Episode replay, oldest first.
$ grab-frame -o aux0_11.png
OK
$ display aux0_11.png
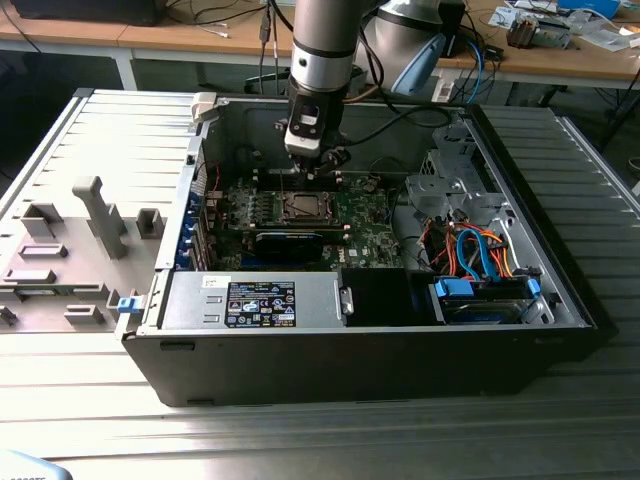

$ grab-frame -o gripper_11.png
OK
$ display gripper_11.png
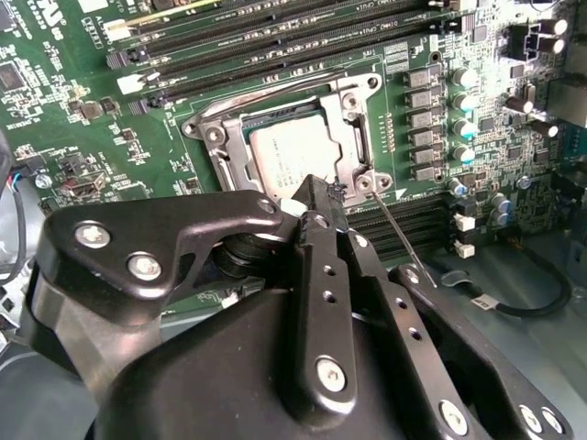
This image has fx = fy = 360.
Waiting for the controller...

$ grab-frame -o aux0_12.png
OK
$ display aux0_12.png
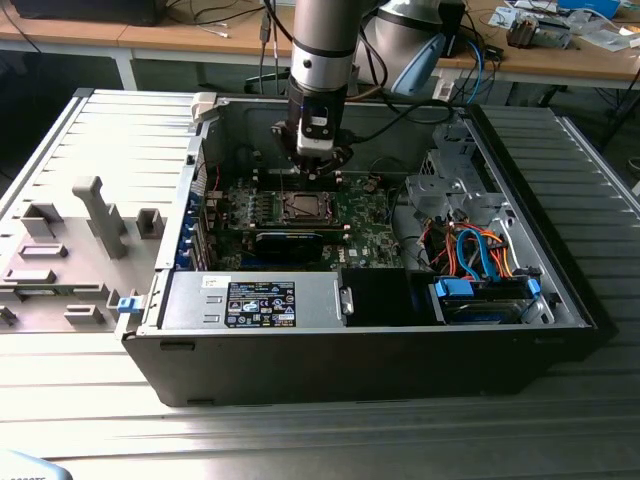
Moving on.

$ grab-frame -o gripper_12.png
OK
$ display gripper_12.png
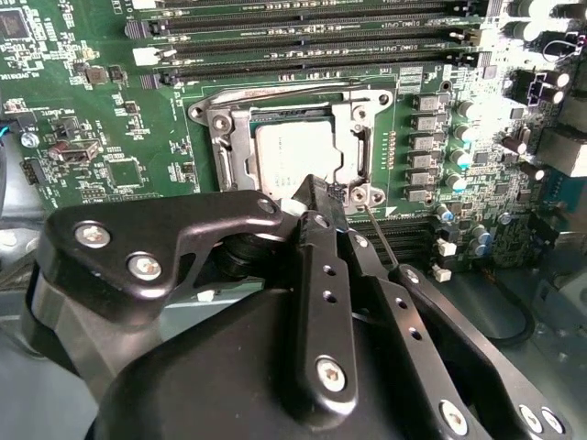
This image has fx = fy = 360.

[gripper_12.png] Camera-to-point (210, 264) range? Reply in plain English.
4.2 in or so.
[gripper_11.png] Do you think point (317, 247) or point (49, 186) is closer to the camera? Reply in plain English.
Point (317, 247) sits closer.
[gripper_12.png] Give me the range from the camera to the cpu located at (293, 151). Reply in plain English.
7.4 in or so.
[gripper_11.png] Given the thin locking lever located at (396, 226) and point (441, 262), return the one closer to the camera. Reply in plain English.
The thin locking lever located at (396, 226), by the look of it.
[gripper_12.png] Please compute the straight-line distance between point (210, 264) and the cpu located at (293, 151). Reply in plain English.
I'd say 3.8 in.
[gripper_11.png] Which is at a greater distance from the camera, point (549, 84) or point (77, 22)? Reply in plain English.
Point (549, 84), by depth.
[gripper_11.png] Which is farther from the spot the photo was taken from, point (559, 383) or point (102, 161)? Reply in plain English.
Point (102, 161) sits farther back.
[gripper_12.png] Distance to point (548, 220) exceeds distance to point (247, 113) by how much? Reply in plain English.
It's 1.4 in deeper.
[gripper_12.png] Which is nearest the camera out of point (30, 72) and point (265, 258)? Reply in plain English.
The nearer one is point (265, 258).
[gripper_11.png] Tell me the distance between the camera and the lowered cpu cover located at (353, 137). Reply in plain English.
7.3 in, roughly.
